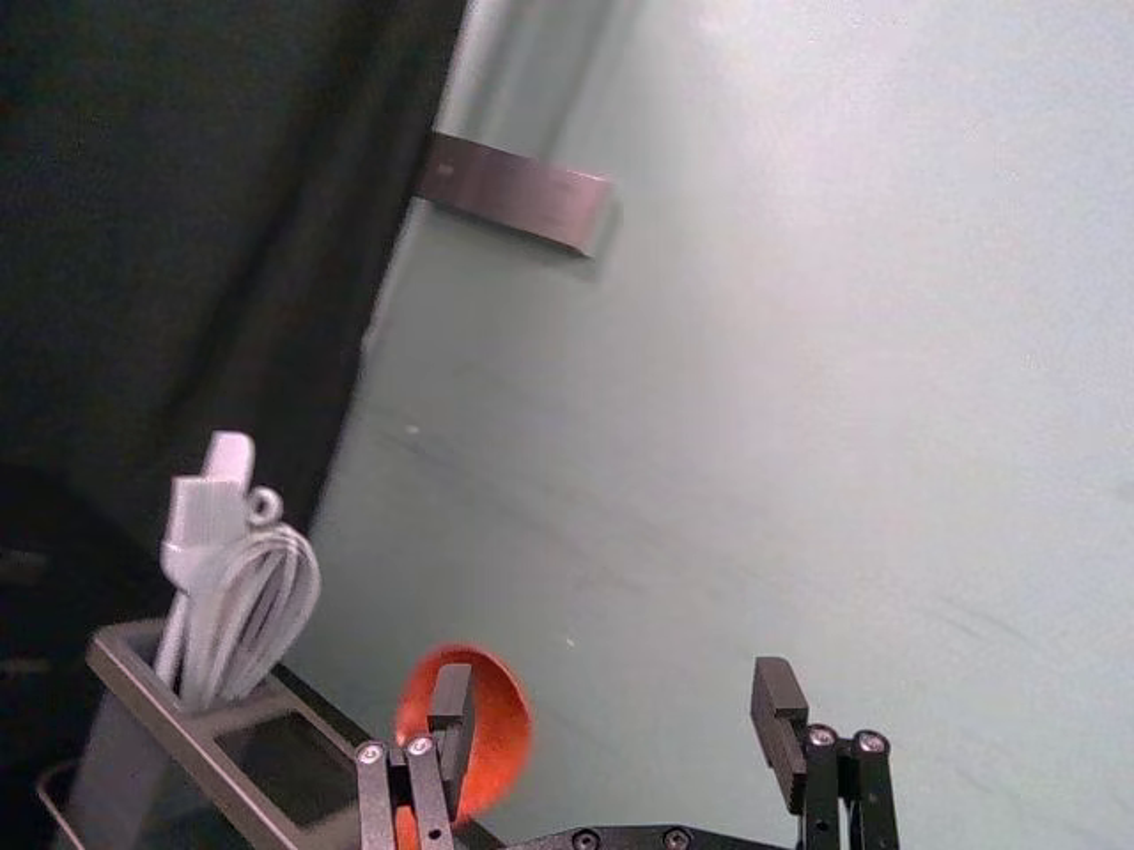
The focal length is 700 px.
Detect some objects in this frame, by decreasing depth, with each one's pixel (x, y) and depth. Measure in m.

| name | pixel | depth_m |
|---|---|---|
| black curtain | [202, 204] | 0.794 |
| white coiled cable | [247, 583] | 0.328 |
| orange bowl | [502, 737] | 0.284 |

